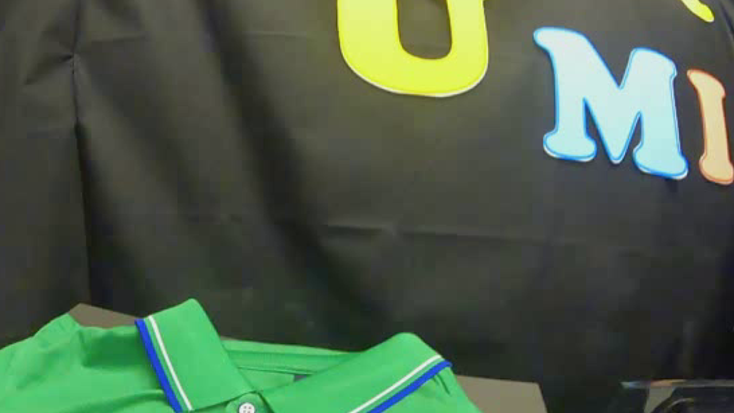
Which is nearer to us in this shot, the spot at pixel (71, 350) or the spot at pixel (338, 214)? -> The spot at pixel (71, 350)
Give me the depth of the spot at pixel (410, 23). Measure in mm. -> ~793 mm
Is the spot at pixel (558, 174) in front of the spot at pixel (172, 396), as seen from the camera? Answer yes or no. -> No
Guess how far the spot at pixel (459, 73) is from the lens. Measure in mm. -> ~810 mm
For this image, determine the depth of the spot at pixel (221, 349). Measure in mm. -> ~228 mm
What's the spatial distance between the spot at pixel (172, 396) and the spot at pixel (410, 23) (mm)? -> ~819 mm
